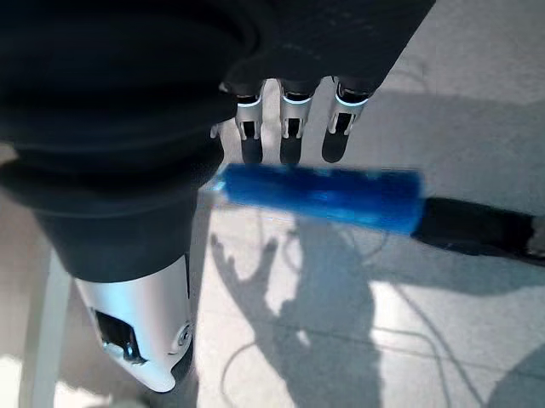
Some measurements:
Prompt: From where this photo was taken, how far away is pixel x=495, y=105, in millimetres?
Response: 387 mm

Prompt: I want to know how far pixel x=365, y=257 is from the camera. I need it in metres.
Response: 0.40 m

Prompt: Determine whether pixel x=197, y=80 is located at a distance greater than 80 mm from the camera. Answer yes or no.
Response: no

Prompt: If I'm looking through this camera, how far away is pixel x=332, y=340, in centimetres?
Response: 40 cm

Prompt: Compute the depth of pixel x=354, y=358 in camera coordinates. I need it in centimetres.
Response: 39 cm

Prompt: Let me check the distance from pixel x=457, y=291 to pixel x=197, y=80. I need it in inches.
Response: 18 in

